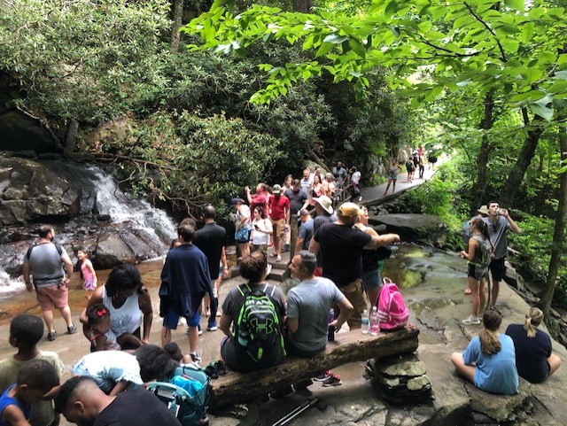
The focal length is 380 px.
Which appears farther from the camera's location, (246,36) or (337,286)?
(337,286)

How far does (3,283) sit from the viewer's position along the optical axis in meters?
8.84

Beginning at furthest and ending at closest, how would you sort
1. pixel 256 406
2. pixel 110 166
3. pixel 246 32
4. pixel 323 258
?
pixel 110 166 → pixel 323 258 → pixel 256 406 → pixel 246 32

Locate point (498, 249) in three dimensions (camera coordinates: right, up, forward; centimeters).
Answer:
(366, -62, 649)

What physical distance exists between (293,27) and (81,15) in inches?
432

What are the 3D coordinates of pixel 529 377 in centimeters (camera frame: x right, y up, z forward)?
(332, -223, 514)

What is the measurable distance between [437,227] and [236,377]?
38.9 feet

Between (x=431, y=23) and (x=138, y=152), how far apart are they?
12.0 meters

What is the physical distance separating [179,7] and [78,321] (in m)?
15.3

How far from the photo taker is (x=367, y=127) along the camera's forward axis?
18.9m

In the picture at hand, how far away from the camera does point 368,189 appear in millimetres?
20500

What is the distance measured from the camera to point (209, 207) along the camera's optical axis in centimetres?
547

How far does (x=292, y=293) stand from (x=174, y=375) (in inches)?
51.5

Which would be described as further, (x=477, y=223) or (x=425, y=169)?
(x=425, y=169)

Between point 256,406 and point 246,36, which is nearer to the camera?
point 246,36

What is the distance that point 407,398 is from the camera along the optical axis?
14.2 ft

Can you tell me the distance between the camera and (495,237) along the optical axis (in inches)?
256

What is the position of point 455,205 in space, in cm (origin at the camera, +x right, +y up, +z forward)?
(767, 32, 1695)

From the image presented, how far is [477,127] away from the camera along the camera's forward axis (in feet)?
45.4

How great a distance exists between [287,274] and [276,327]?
443 cm

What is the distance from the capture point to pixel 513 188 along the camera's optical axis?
1071cm

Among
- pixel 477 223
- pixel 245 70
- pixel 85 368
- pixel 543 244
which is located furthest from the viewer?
pixel 245 70

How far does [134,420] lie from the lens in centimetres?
213
